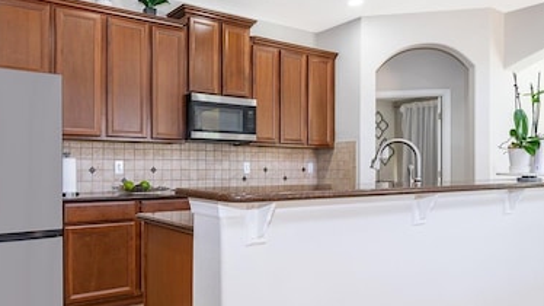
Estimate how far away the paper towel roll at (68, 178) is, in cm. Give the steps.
Edges: (69, 155), (69, 197)
Real span ≈ 34.3 cm
Span in pixels = 197 - 155 = 42 px
Focal length ≈ 440 px
Distance = focal length * real span / span in pixels = 440 * 34.3 / 42 = 359.3 cm
